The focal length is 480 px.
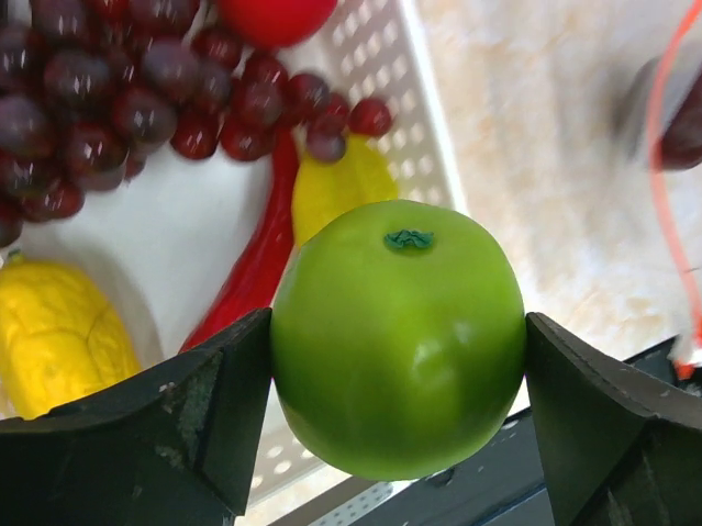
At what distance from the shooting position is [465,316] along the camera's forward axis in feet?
0.363

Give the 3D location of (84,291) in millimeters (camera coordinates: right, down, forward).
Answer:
(-110, 12, 207)

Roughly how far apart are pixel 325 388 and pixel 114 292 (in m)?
0.166

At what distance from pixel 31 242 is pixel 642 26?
0.439m

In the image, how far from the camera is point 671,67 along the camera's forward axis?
36.0cm

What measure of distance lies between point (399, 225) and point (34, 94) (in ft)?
0.436

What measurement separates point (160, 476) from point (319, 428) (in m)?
0.044

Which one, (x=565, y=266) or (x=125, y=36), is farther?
(x=565, y=266)

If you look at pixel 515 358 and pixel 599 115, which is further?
pixel 599 115

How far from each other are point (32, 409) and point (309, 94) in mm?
164

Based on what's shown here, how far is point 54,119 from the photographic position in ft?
0.552

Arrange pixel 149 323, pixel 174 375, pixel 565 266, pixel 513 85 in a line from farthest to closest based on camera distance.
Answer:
pixel 565 266
pixel 513 85
pixel 149 323
pixel 174 375

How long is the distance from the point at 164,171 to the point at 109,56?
0.075m

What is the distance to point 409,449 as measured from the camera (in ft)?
0.365

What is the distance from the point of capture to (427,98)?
7.95 inches

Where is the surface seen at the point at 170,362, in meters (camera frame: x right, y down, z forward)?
(-0.038, 0.021, 0.104)

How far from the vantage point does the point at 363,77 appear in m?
0.235

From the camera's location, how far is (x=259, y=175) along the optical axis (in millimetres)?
258

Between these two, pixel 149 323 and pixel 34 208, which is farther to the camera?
pixel 149 323

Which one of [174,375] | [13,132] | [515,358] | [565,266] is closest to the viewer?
[174,375]

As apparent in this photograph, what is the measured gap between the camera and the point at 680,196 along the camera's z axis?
39.3 centimetres

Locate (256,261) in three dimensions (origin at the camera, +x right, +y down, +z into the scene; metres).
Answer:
(-0.045, 0.000, 0.235)

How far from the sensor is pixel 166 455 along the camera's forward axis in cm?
8.2
